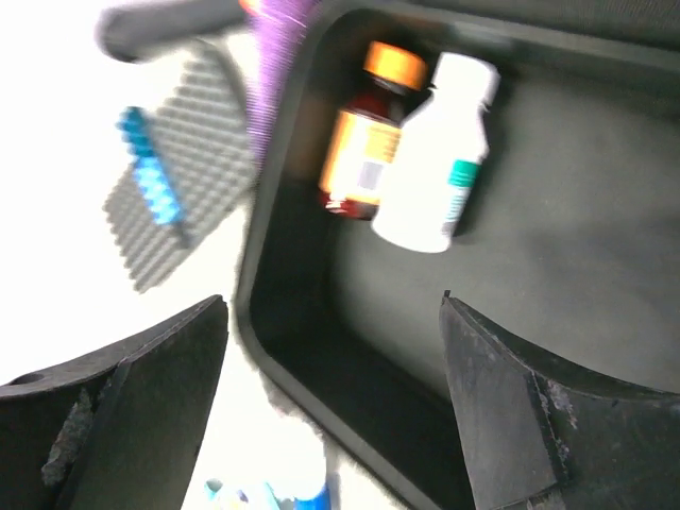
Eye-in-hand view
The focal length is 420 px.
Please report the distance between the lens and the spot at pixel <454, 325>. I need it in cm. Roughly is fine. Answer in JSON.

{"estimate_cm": 13}

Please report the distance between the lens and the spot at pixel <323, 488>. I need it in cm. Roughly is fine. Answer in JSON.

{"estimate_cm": 37}

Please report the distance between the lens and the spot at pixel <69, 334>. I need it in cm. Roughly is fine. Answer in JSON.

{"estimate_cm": 66}

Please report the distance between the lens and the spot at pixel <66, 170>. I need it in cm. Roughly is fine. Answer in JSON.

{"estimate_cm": 64}

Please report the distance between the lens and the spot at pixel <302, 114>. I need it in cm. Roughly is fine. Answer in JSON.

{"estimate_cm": 23}

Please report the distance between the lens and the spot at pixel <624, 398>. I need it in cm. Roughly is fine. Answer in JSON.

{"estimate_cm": 5}

